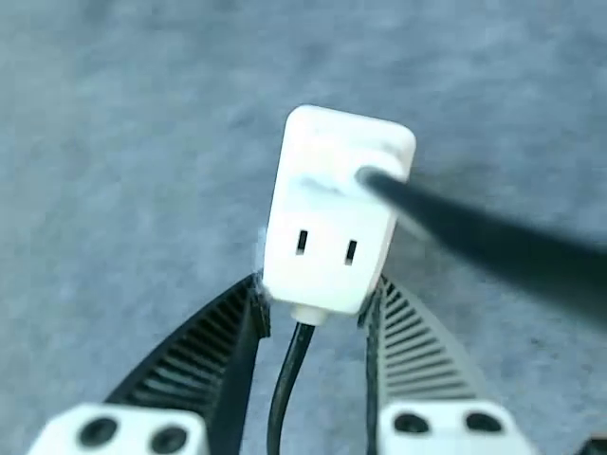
- the white outlet socket at (331, 219) camera distance: 10.7 centimeters
- point (338, 209) depth from viewpoint: 10.6 centimeters
- point (150, 128) depth: 14.8 centimeters
- point (528, 36) camera range: 12.0 centimeters
- distance from camera to point (245, 263): 15.7 centimeters
